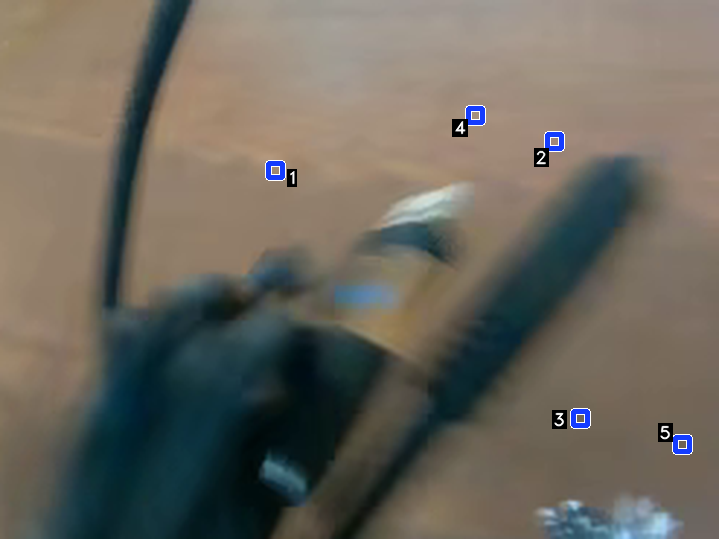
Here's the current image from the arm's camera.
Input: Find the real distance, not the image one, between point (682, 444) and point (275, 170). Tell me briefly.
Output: The distance is about 0.343 m.
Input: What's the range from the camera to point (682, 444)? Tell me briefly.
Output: Looks like 0.456 m.
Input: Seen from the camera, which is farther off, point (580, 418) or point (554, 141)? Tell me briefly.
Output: Point (554, 141), it's more distant.
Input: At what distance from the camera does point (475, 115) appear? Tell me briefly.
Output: The depth is 0.630 m.
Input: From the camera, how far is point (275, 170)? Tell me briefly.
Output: It's about 0.692 m away.
